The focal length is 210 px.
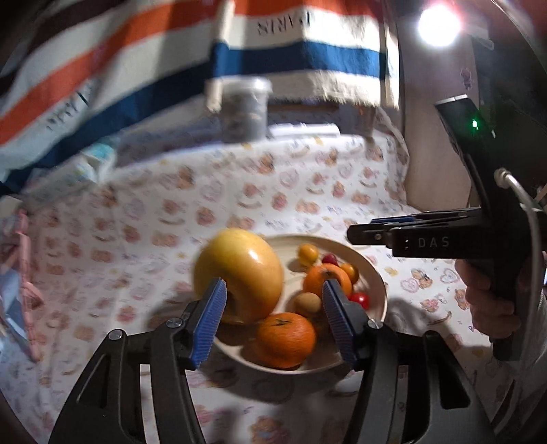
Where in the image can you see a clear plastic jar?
[244,109]

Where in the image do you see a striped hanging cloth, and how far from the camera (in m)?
[293,55], 0.279 m

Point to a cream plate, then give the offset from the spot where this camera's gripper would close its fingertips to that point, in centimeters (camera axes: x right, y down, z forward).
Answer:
[372,273], offset (11.7, 1.8, 9.0)

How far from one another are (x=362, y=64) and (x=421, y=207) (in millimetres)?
352

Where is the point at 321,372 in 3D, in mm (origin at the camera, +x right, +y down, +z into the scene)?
(43, 126, 149)

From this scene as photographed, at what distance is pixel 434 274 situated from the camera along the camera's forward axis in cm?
22.9

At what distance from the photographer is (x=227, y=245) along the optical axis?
170 millimetres

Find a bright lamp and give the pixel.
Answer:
[439,25]

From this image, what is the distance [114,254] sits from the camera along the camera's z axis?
288mm

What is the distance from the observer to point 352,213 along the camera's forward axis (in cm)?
40.1

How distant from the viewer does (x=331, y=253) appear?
0.905 ft

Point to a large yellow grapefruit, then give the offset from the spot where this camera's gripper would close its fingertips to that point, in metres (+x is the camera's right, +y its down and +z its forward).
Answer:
(239,273), offset (-0.025, 0.000, 0.028)

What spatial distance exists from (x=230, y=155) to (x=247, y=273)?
21.3 centimetres

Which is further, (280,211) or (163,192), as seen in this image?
(280,211)

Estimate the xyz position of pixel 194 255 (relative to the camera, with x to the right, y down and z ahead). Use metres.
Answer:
(-0.122, 0.043, 0.312)

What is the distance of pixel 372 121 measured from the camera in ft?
1.245

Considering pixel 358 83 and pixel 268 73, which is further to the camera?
pixel 268 73

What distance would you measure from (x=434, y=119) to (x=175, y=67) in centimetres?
51.7

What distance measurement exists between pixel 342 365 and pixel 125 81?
0.452 metres

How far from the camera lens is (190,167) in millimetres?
290

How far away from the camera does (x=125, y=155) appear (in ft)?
1.070

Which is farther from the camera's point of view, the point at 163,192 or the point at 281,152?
the point at 281,152
